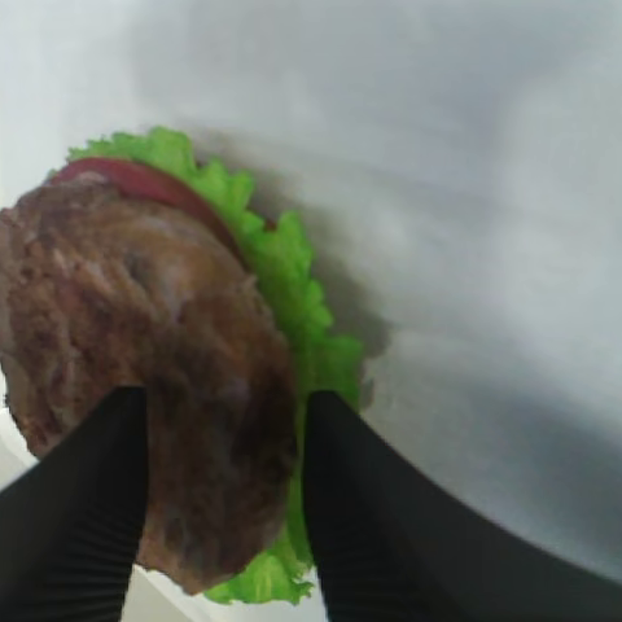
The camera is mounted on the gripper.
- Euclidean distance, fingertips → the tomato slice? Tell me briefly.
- 5.2 cm.
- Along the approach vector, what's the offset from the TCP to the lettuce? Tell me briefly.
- About 1.5 cm along the axis.
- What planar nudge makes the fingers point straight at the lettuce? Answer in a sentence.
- Go 0.9 cm right and 2.9 cm up.
